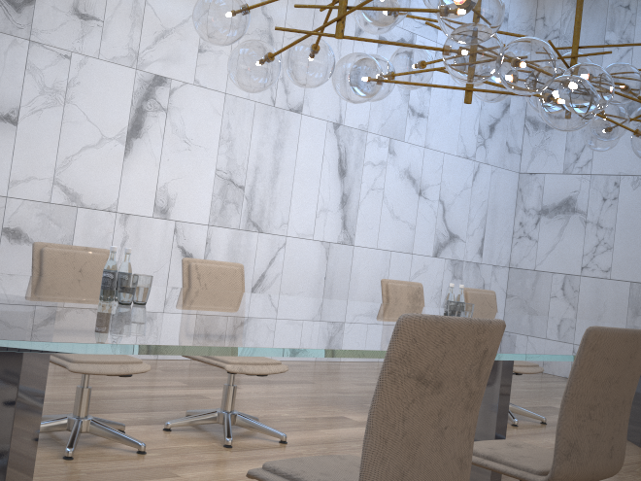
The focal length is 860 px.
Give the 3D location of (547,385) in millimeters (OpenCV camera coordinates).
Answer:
(2483, 1582, 9786)

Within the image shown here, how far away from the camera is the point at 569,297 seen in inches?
428

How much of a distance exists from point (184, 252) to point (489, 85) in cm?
364

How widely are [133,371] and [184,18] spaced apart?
4.18m

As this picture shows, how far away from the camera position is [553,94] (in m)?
4.25

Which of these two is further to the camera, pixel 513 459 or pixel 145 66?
pixel 145 66

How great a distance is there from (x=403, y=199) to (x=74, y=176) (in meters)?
4.19

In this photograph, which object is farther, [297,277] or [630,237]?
[630,237]

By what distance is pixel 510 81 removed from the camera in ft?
13.7

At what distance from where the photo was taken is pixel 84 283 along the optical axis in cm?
414

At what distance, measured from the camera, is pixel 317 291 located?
905cm

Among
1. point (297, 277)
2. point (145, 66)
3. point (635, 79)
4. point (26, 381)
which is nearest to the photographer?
point (26, 381)

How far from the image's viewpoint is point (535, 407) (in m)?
7.95

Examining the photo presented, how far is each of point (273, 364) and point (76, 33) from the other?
3.45 m

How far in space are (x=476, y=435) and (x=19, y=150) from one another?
4122 millimetres

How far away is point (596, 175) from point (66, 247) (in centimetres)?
779

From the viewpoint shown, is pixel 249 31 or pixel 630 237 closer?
pixel 249 31

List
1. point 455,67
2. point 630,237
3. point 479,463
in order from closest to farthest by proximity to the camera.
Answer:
point 479,463 < point 455,67 < point 630,237

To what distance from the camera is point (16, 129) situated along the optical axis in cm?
656

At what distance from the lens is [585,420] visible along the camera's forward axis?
3.15m

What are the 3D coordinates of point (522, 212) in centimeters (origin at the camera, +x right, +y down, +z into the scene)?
(263, -37, 1144)

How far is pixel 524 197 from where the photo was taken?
450 inches

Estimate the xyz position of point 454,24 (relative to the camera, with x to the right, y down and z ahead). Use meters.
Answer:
(0.57, -0.91, 3.65)
